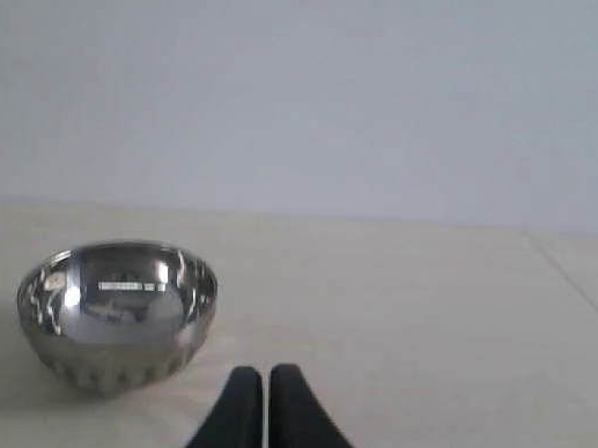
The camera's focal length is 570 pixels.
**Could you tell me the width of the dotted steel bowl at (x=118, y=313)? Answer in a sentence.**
The dotted steel bowl at (x=118, y=313) measures 12.3 cm across.

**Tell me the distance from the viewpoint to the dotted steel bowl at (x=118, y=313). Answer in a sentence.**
The dotted steel bowl at (x=118, y=313) is at a depth of 45.7 cm.

